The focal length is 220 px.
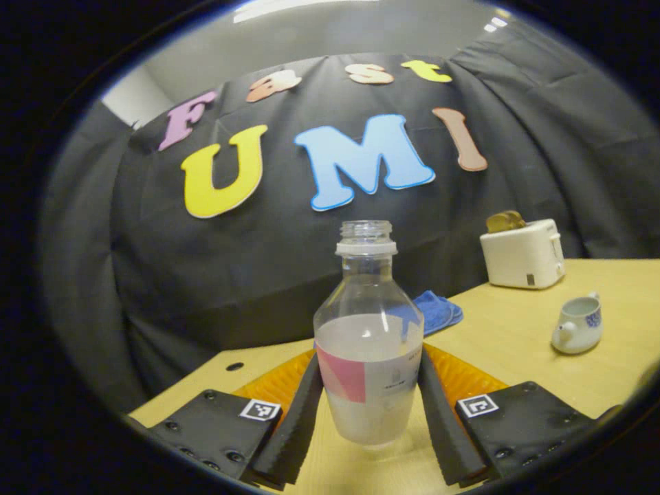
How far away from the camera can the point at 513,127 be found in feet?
1.795

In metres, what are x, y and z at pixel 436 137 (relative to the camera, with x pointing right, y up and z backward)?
(0.351, 0.438, -0.604)

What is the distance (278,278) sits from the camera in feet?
1.938

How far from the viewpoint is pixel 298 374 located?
10.5cm

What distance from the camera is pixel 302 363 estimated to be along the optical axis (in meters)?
0.118

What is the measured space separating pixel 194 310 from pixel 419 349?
743 mm

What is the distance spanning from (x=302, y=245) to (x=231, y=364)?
1.548ft

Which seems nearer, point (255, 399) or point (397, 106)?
point (255, 399)

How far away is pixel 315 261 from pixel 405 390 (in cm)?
49.7

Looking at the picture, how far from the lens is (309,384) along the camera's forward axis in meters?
0.095

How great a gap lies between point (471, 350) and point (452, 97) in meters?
1.055

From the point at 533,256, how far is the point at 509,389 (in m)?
0.473

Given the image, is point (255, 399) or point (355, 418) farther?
point (355, 418)

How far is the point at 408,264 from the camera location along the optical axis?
572 mm

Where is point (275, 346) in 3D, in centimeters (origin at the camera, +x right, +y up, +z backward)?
(-18.2, -34.7, -60.9)

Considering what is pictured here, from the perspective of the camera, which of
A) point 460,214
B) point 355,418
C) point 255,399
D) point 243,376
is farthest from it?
point 460,214

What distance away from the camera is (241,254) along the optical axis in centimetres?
60.1

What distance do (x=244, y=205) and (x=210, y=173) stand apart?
0.714ft

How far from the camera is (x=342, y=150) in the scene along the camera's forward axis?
598 millimetres

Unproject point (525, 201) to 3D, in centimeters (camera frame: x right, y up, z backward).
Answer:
(72.8, 21.0, -56.8)

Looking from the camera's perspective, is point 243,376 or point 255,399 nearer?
point 255,399

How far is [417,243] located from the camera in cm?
57.3

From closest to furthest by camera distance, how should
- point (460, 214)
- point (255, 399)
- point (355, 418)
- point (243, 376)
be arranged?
point (255, 399), point (355, 418), point (243, 376), point (460, 214)
